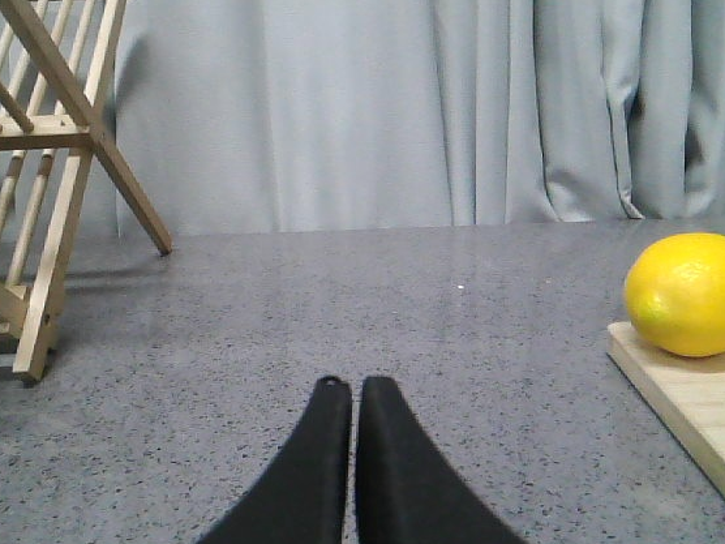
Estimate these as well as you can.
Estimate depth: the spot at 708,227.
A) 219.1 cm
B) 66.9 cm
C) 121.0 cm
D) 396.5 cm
B)
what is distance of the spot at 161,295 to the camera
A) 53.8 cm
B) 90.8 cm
A)
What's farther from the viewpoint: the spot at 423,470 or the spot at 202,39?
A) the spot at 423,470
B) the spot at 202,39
B)
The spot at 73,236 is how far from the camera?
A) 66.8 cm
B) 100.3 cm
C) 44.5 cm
C)
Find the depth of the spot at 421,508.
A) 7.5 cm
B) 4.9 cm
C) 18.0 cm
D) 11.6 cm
A)
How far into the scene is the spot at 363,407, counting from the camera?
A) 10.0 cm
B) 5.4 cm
A)
